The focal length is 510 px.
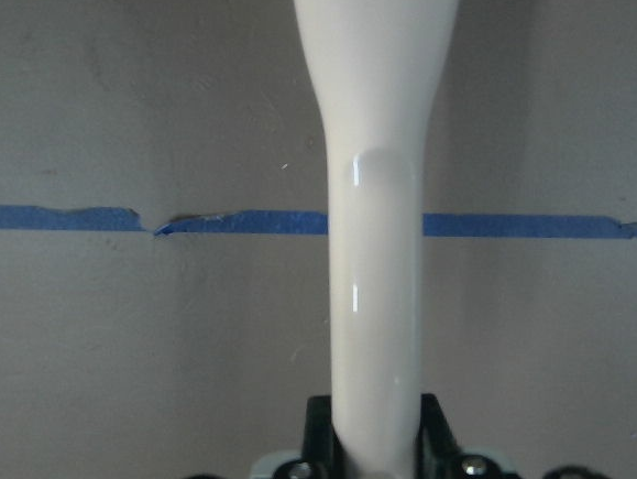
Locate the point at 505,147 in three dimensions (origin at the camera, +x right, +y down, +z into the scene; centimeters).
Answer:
(7.0, -3.5, 19.0)

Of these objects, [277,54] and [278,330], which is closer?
[277,54]

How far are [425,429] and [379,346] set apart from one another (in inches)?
1.06

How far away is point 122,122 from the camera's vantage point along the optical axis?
18.6cm

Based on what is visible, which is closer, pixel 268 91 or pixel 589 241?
pixel 268 91

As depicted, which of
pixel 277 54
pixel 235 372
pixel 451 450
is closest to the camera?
pixel 451 450

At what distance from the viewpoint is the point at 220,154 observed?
191 millimetres

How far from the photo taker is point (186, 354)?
0.226 metres

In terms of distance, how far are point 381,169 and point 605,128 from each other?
11.2 cm

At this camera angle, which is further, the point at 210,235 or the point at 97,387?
the point at 97,387

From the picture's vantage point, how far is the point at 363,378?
0.134 meters

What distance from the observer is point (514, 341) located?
22.4cm

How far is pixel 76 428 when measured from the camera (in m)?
0.243

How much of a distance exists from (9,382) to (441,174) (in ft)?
0.688

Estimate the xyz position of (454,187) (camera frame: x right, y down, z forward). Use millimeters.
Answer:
(53, -20, 196)

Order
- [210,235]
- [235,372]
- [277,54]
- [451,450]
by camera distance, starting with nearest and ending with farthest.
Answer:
[451,450] < [277,54] < [210,235] < [235,372]

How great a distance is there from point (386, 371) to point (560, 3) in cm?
13.6

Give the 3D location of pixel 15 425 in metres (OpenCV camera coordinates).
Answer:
(-0.142, 0.087, 0.242)

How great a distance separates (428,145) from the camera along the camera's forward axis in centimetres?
18.9

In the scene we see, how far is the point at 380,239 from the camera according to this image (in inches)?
5.09

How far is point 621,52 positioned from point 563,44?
0.021 meters

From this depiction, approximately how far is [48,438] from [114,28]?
0.625 feet

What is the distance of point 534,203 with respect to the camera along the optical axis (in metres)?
0.198
